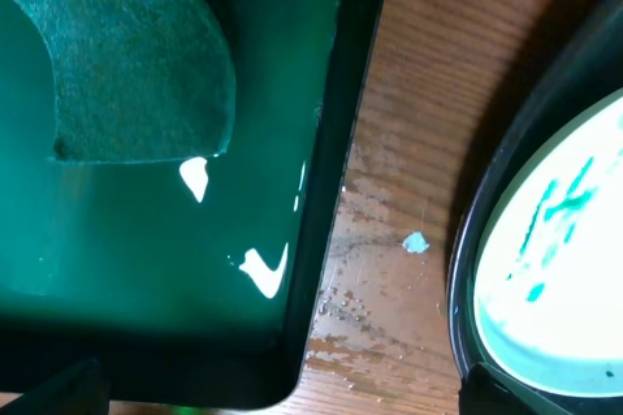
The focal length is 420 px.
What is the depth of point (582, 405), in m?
0.258
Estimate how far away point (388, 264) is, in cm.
22.2
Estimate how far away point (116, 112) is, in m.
0.152
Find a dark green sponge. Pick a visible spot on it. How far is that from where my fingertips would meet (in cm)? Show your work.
Where the fingertips would meet: pixel (280, 384), depth ≈ 9.5 cm
Dark green sponge: pixel (133, 78), depth ≈ 14.7 cm
Forward = object depth - fingertip depth = 14.7 - 9.5 = 5.2 cm
Right of the fingertips ≈ -5.2 cm
Down from the fingertips ≈ -8.8 cm
Total distance = √(forward² + right² + down²) = √(5.2² + (-5.2)² + (-8.8)²) = 11.5 cm
